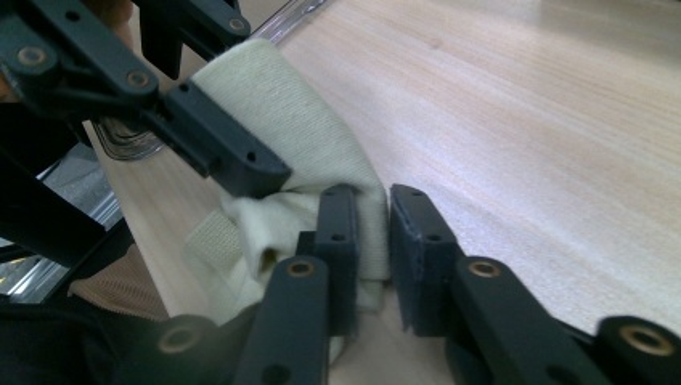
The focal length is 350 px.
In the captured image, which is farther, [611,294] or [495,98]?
[495,98]

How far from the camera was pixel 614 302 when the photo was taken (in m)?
0.086

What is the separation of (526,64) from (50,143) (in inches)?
62.91

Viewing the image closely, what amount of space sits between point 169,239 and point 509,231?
13.1 cm

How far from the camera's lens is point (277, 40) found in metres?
0.185

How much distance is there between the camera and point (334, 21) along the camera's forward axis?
0.176 meters

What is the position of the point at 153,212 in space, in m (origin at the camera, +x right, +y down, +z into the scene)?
(-0.086, 0.010, 0.160)

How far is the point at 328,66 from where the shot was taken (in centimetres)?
16.3

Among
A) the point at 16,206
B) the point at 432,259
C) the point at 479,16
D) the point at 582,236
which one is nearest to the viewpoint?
the point at 432,259

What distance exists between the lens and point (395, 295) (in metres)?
0.095

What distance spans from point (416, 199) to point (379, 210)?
0.036 feet

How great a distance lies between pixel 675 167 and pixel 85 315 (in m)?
0.317

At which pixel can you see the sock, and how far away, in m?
[307,153], 0.097 m

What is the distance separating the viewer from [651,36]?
0.371 ft

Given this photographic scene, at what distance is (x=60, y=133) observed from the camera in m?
1.267

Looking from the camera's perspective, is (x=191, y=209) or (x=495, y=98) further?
(x=191, y=209)

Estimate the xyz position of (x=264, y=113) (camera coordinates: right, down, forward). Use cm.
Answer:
(-2.3, -2.3, 10.4)

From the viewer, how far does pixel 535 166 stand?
0.108 meters
